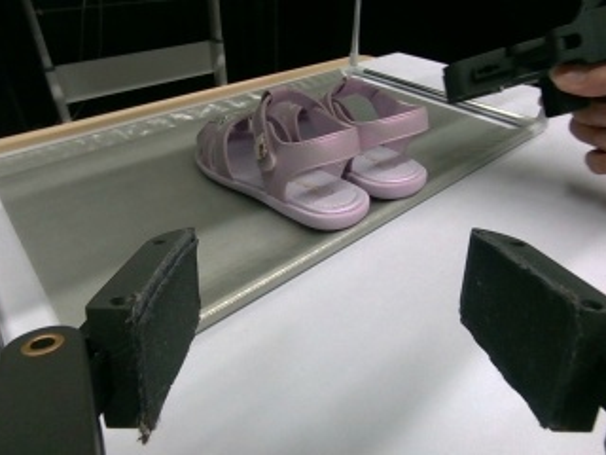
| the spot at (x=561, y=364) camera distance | 7.1 cm. |
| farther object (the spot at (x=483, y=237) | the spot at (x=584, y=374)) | The spot at (x=483, y=237). |
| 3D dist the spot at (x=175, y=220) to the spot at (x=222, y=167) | 5.5 cm. |
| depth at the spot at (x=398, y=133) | 28.2 cm. |
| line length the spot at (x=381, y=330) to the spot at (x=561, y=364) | 14.4 cm. |
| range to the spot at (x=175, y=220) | 28.4 cm. |
